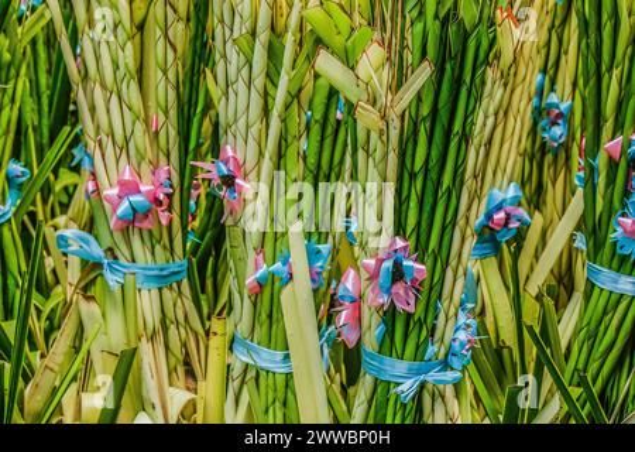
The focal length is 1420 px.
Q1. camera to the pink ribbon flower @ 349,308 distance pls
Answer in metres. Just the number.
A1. 1.52

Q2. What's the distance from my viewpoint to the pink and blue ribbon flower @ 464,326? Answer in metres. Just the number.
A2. 1.54

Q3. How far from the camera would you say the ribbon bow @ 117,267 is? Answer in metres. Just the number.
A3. 1.52

